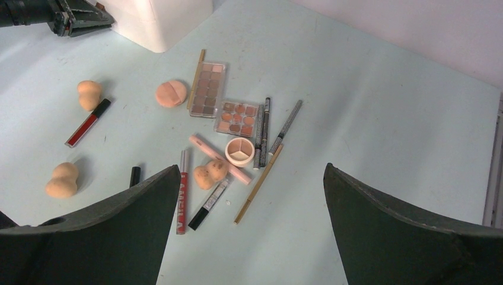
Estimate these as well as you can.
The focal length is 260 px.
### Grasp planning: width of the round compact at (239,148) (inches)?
About 1.9 inches

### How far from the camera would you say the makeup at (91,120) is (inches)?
About 17.6 inches

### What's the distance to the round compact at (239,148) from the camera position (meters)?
About 0.430 meters

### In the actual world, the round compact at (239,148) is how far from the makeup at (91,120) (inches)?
About 10.5 inches

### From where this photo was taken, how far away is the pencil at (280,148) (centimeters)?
About 44.4 centimeters

